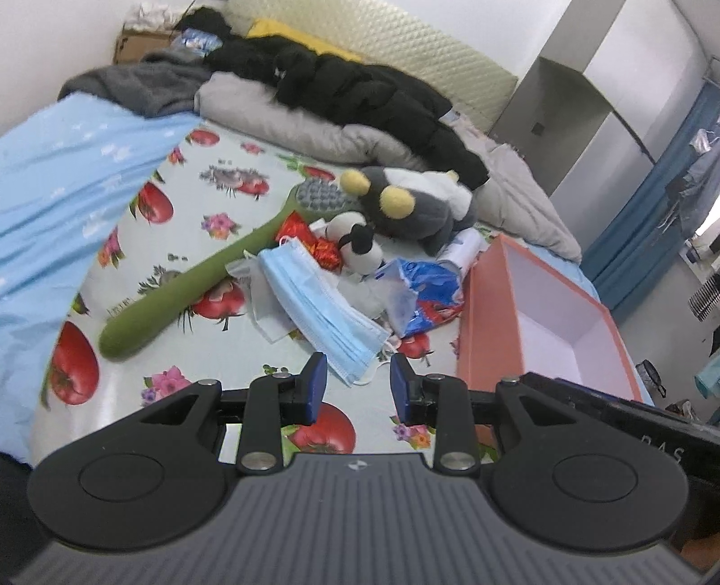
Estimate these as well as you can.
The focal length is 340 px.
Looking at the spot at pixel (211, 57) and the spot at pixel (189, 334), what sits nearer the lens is the spot at pixel (189, 334).
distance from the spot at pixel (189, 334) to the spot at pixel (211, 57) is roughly 94.0 centimetres
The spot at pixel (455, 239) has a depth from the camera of 62.5 centimetres.
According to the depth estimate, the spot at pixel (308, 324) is 36.4 centimetres from the camera.
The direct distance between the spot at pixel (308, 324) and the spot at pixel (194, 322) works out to 12.4 centimetres.
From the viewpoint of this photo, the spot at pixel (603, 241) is 211.1 centimetres away.
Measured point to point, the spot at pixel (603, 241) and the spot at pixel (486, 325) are 245.1 centimetres apart.
